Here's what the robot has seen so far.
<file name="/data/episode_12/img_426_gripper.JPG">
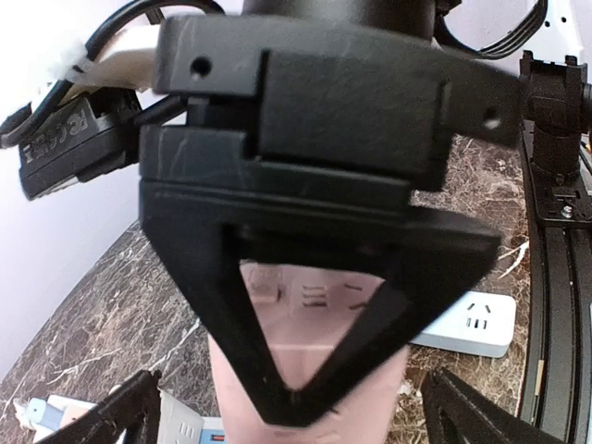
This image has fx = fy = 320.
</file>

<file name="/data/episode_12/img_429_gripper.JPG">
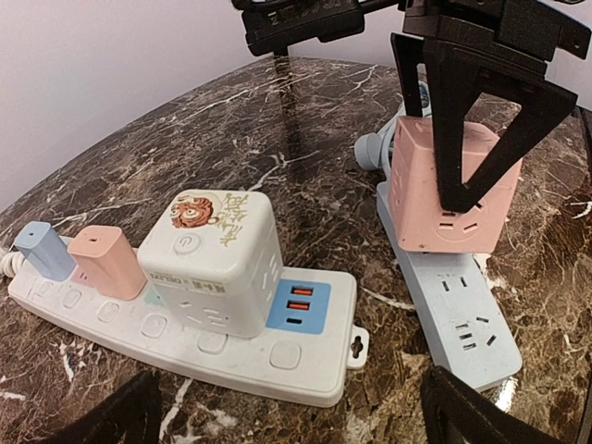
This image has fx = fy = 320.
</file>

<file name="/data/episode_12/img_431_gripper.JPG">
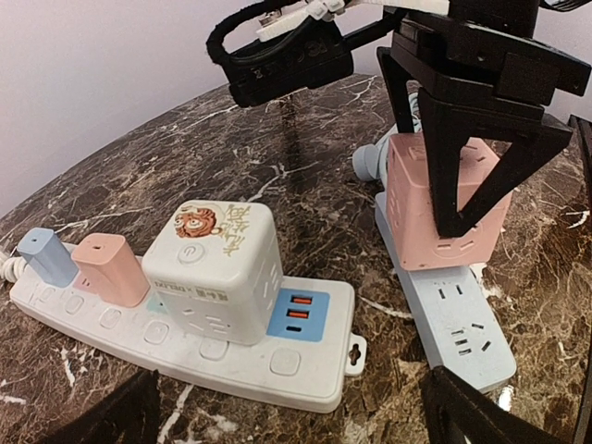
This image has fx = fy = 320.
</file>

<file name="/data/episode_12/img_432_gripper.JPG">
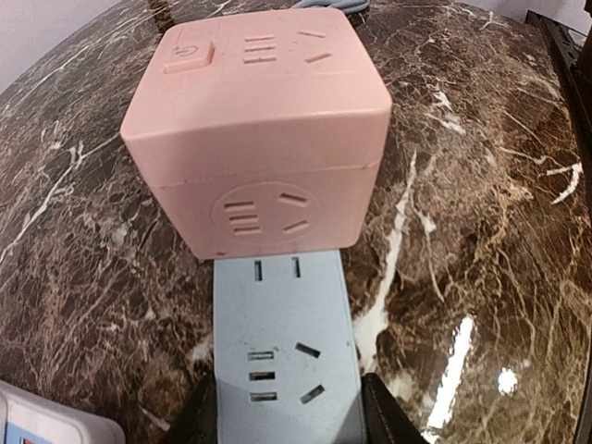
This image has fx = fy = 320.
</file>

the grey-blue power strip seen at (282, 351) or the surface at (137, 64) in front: the grey-blue power strip seen at (282, 351)
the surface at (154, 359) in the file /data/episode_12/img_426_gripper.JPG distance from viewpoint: 323 millimeters
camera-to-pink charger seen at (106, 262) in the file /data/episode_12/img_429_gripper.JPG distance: 168 millimeters
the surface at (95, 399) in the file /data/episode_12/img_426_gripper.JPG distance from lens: 299 millimeters
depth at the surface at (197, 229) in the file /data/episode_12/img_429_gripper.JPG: 143 millimeters
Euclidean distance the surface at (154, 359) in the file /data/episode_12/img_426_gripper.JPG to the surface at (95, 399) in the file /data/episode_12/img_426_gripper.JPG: 104 millimeters
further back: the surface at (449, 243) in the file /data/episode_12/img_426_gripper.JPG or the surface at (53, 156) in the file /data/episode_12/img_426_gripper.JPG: the surface at (53, 156) in the file /data/episode_12/img_426_gripper.JPG
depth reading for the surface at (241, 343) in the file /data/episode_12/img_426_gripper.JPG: 64 millimeters
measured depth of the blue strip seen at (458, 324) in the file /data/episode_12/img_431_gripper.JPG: 160 millimeters
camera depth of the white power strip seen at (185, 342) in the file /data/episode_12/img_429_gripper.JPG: 165 millimeters
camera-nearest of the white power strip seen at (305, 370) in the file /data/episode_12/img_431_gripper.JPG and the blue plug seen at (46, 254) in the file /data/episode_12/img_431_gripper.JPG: the white power strip
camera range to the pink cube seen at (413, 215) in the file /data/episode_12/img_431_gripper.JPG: 147 millimeters
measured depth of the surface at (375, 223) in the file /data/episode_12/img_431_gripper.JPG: 271 millimeters
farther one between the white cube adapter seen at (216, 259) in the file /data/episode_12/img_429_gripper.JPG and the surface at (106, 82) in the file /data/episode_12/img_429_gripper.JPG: the surface at (106, 82) in the file /data/episode_12/img_429_gripper.JPG
